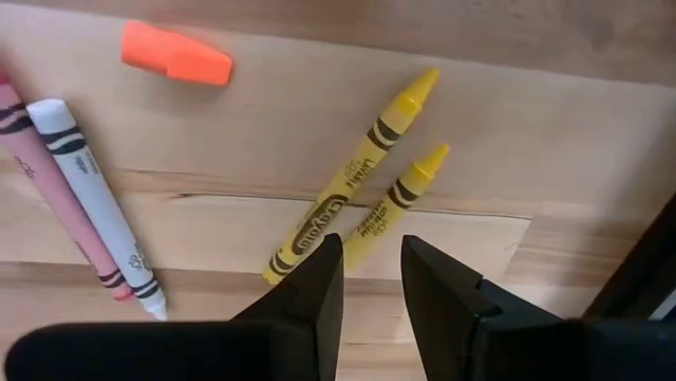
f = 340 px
If this photo were turned upside down, which would then appear higher in it: the orange eraser chip at (x=175, y=55) or the pink crayon at (x=48, y=174)? Return JSON. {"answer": "the pink crayon"}
If someone named the wrong side of the orange eraser chip at (x=175, y=55) for the pink crayon at (x=48, y=174) from the camera's view, which side would the error say: left or right? Return JSON. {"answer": "right"}
For someone standing across from the camera and looking straight back at it, is the pink crayon at (x=48, y=174) to the right or left of the orange eraser chip at (x=175, y=55)? Return JSON. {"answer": "right"}
Is it false that the white crayon at (x=97, y=201) sits left of the photo's centre? Return JSON. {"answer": "no"}
